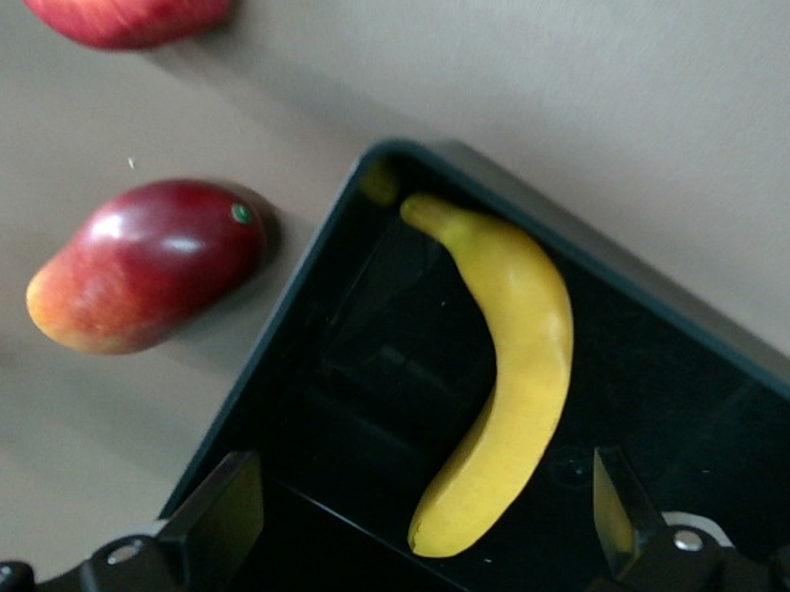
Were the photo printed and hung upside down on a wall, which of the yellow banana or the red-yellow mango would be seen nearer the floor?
the red-yellow mango
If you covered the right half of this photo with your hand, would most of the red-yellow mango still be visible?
yes
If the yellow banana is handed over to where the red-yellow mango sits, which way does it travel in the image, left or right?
left
